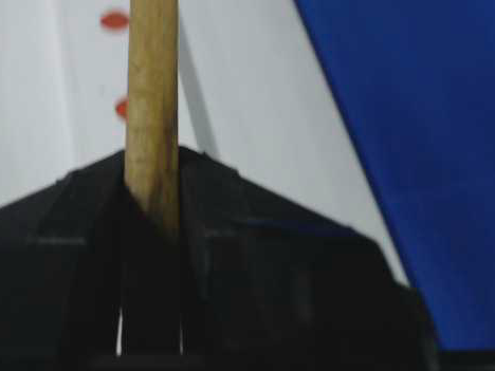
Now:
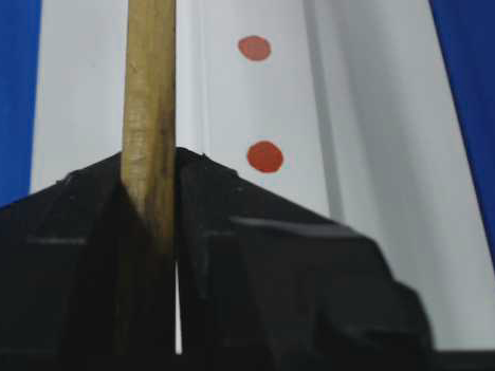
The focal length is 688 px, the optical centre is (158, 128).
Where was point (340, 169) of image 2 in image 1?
[189, 26]
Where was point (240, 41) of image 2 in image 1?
out of view
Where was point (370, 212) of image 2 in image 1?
[218, 53]
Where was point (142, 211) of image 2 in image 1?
moved
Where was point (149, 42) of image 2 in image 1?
moved
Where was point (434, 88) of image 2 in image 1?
out of view
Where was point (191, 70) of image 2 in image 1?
out of view
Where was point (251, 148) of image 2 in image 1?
[107, 14]
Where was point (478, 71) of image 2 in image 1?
out of view
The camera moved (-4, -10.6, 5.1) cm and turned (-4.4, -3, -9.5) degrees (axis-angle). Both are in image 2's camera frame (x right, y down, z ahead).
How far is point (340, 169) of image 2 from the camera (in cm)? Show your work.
In image 1: (189, 26)
Lens distortion: small
With the camera's turn undone = (189, 26) rotated by (4.4, 3, 9.5) degrees = (247, -19)
Shift in y = -19 − 169 = -188 px
Pixels from centre = -19 − 128 = -147 px
Depth = (focal length × move down − pixels from centre × move ahead) ÷ shift = (688 × (-10.6) − (-147) × 5.1) ÷ (-188) = (-7292.8 − (-749.7)) ÷ (-188) = -6543.1 ÷ (-188) = 34.8 cm
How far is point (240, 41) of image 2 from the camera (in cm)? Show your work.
In image 1: out of view, so can't triangulate
Estimated depth ≈ 36.2 cm
